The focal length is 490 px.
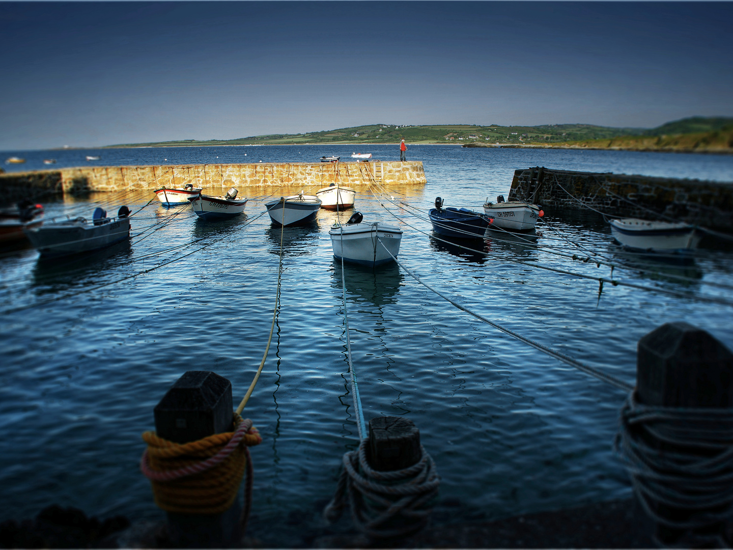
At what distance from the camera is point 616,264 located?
23.0ft

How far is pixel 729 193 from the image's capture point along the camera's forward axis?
11.8ft

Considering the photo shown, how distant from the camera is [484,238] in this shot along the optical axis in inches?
779

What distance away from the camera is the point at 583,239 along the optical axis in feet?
58.0

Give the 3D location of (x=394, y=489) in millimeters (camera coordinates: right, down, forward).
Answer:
(217, 1657, 3760)

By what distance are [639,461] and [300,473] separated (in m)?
3.38

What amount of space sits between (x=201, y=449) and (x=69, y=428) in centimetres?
362

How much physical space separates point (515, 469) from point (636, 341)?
14.8ft

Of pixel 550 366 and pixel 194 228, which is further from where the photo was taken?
pixel 194 228

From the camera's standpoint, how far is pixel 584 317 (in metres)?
10.2

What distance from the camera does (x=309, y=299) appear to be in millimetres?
12261

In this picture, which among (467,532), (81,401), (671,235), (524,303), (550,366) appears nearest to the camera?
(467,532)

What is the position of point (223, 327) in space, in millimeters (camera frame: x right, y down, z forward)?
(-2912, 1071, 9856)

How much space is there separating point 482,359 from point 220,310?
603 cm

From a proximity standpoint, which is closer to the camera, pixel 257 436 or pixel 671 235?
pixel 257 436

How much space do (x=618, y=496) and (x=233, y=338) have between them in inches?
270

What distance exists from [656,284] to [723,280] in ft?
21.9

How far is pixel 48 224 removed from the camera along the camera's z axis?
16.4ft

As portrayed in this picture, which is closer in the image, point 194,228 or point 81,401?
point 81,401

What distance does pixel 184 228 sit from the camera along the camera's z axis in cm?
2491

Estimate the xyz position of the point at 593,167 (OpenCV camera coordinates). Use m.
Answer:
(3.28, -1.55, 7.05)

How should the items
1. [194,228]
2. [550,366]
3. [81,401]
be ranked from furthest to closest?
1. [194,228]
2. [550,366]
3. [81,401]

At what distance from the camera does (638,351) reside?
121 inches
